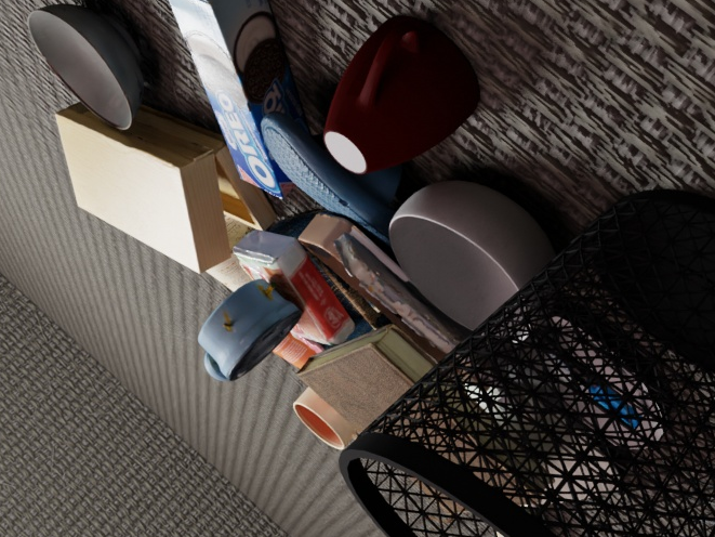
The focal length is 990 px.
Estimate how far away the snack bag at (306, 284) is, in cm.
91.4
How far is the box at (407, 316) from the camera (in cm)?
83.0
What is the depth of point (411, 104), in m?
0.61
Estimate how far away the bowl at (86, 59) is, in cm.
101.0
